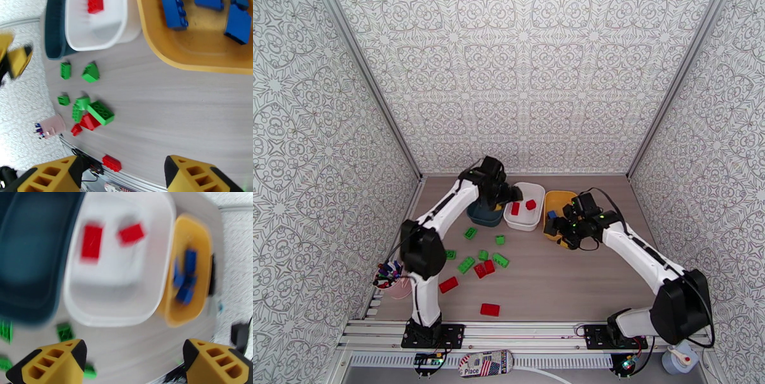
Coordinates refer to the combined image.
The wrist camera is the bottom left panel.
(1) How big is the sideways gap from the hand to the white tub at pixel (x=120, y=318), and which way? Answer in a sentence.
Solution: Laterally, the white tub at pixel (x=120, y=318) lies away from the gripper tips by 0.017 metres to the left.
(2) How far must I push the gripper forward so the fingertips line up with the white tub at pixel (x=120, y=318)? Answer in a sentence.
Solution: The approach-axis offset between the TCP and the white tub at pixel (x=120, y=318) is 0.100 metres.
